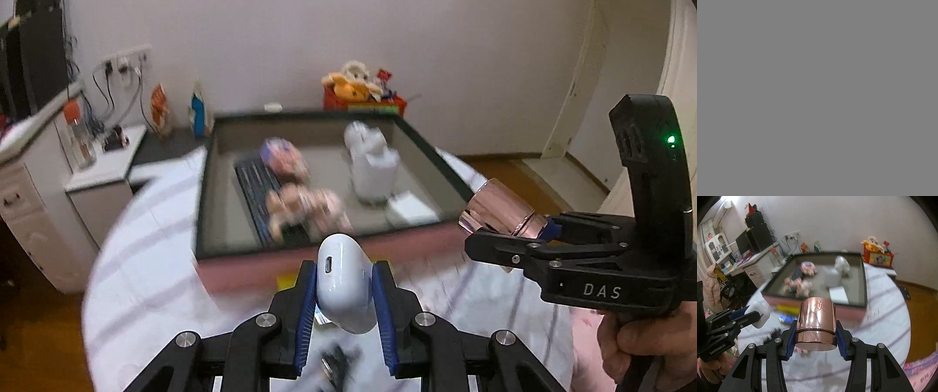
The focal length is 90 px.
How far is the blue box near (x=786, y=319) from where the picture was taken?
219 mm
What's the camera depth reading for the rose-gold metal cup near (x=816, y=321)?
89 mm
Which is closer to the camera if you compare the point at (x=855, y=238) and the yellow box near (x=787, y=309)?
the yellow box near (x=787, y=309)
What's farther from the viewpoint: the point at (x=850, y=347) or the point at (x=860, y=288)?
the point at (x=860, y=288)
